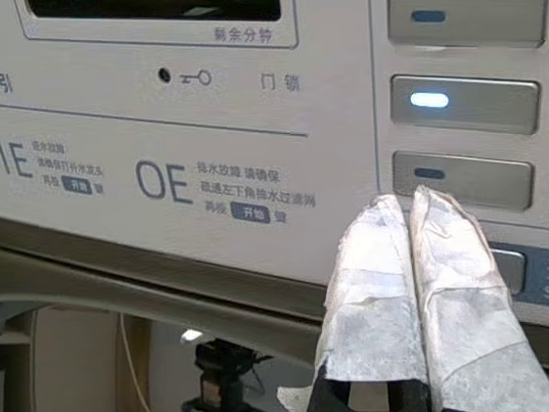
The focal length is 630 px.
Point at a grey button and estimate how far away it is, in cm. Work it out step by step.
Location: (472, 19)
Opposite edges: (388, 18), (544, 18)
Span in pixels = 544 - 388 = 156 px
Physical span: about 3.0 cm
Distance = focal length * physical span / span in pixels = 630 * 3.0 / 156 = 12.1 cm
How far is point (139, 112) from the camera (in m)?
0.162
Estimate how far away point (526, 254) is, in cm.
13.8
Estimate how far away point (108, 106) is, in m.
0.165
